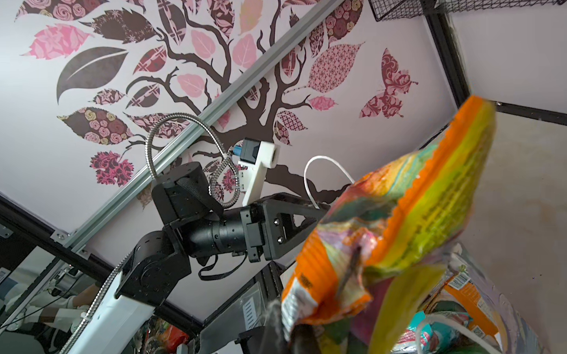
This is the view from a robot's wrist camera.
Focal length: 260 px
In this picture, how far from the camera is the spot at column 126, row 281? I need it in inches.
Estimated at 13.1 in.
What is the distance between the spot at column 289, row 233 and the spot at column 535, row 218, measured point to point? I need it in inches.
About 17.6 in, straight-line.
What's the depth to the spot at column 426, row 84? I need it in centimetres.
Close to 73.4 cm.
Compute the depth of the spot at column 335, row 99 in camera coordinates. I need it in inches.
26.9 in or so.
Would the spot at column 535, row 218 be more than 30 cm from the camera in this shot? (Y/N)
Y
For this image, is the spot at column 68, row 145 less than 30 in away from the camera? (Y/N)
Y
